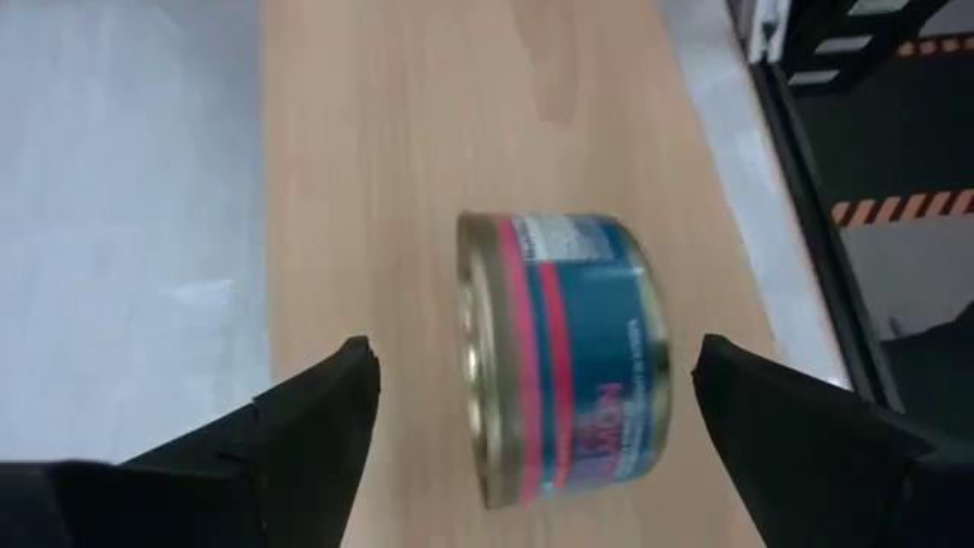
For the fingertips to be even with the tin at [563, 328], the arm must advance 0.8 cm.
